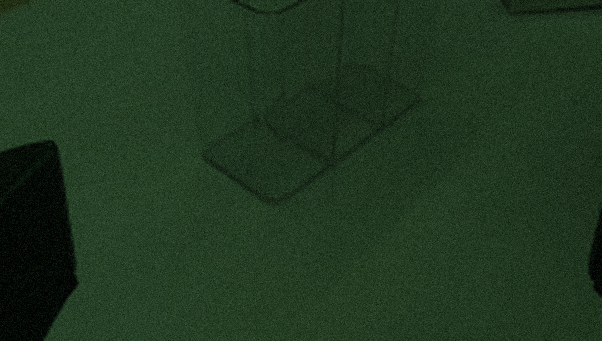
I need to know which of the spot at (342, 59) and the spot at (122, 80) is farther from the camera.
the spot at (122, 80)

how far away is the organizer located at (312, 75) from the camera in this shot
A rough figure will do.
roughly 10 inches

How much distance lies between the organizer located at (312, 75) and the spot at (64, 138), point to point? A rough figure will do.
roughly 6 inches

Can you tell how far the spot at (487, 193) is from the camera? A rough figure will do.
roughly 12 inches

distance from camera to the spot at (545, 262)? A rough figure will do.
roughly 10 inches

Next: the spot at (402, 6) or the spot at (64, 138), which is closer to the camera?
the spot at (402, 6)

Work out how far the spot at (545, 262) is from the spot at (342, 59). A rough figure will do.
roughly 5 inches

